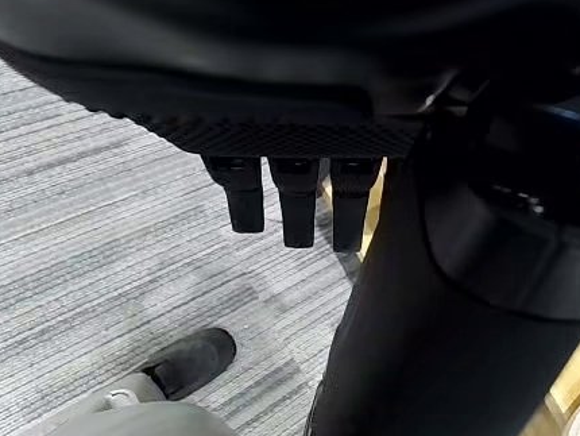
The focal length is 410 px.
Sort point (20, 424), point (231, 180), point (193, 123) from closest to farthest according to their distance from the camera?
point (193, 123)
point (231, 180)
point (20, 424)

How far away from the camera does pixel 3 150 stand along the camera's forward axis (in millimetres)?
559

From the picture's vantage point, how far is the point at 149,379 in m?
0.503

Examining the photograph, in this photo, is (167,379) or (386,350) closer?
(386,350)

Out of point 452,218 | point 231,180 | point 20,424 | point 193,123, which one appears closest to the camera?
point 452,218

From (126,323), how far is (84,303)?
5.5cm

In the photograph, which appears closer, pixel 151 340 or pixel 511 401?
pixel 511 401

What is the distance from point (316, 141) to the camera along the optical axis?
83mm

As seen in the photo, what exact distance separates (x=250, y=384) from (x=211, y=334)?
0.284 ft

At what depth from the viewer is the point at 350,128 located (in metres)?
0.076

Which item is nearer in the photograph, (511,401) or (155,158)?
(511,401)

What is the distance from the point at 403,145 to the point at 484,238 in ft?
0.129

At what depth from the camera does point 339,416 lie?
70 millimetres

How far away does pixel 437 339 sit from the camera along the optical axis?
0.052 m

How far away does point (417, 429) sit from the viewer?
0.060 m

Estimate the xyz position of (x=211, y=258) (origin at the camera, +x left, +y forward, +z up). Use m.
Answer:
(0.107, 0.576, -0.056)

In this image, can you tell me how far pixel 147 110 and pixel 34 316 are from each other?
0.557m

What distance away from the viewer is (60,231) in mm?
550

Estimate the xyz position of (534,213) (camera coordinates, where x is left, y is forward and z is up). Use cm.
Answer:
(-2.8, 4.5, 0.1)

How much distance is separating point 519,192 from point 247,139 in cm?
5.5

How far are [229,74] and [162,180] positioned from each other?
556 millimetres

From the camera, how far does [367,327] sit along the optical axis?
62 mm

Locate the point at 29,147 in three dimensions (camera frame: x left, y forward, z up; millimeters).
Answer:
(328, 566, 88)
